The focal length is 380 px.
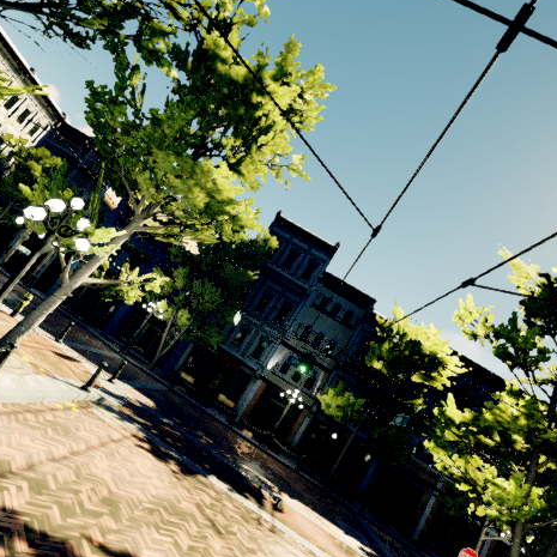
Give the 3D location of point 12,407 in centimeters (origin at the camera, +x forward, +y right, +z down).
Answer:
(676, -482, 235)

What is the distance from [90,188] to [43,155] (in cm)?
527

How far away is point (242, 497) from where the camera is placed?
33.0 feet

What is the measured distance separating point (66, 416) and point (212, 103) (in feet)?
25.3

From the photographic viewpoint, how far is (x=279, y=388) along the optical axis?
83.6 ft

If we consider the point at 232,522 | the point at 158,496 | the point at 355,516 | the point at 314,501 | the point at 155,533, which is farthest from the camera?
the point at 355,516

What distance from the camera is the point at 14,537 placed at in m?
3.86

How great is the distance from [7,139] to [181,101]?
72.0 feet

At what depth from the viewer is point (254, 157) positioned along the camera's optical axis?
28.1 feet

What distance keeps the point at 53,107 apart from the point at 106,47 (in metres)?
33.9

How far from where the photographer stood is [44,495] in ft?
16.0

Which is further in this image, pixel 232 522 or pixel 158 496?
pixel 232 522

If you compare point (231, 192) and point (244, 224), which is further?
point (244, 224)

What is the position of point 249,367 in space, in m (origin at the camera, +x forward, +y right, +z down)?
(25.93, -2.01, 6.09)

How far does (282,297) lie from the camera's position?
92.0 feet

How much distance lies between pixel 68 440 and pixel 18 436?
3.74 ft

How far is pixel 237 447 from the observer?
1693 cm

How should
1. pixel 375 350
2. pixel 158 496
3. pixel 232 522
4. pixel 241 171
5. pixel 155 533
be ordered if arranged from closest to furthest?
pixel 155 533 < pixel 158 496 < pixel 232 522 < pixel 241 171 < pixel 375 350

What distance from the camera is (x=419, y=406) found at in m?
20.3

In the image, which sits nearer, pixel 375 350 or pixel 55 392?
pixel 55 392

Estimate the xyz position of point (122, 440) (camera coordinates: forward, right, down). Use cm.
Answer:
(867, -362, 375)

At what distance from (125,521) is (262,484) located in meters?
8.52

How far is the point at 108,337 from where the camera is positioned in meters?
26.2
